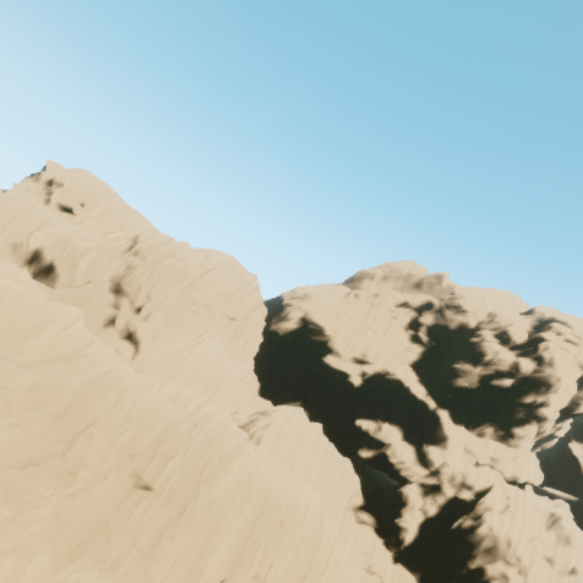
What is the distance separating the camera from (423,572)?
4096 cm

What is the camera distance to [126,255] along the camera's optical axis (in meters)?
42.8

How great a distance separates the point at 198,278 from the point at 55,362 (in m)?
26.3

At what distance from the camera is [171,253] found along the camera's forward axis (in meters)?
43.5

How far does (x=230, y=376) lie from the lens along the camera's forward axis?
40361 mm

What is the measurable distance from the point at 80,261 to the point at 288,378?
27178 millimetres

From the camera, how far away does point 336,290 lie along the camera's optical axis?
6513cm

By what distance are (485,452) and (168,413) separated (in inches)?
1343

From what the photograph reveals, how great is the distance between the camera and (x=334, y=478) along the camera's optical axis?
140ft

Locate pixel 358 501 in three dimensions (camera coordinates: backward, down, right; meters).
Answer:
(-43.91, 20.90, 6.61)

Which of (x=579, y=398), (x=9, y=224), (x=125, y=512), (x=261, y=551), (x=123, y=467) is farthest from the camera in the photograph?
(x=579, y=398)

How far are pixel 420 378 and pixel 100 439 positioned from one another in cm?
3789

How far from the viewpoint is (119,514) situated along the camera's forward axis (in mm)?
21799

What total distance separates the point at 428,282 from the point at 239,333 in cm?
2936

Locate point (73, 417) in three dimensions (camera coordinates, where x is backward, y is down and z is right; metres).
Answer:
(-21.81, 6.01, -10.21)

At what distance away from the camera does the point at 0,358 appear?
2002cm

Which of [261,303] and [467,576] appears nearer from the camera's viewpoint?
[467,576]

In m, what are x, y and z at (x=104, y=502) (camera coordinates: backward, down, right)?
(-21.88, 10.23, -8.93)

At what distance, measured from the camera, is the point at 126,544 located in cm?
2080

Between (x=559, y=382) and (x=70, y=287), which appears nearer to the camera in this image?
(x=70, y=287)

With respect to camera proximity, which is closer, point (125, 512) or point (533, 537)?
point (125, 512)

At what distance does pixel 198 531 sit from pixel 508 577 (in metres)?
33.3

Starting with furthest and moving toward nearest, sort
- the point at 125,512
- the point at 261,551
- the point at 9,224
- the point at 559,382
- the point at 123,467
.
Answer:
the point at 559,382 → the point at 9,224 → the point at 261,551 → the point at 123,467 → the point at 125,512
